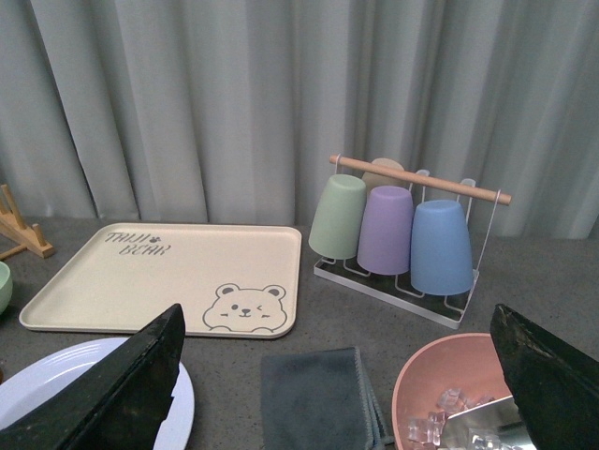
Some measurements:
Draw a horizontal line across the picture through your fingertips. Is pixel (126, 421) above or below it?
below
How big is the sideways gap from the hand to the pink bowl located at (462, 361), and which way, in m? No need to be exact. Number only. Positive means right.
0.15
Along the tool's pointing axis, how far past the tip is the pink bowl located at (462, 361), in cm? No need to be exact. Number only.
18
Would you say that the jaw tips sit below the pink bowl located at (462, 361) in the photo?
no
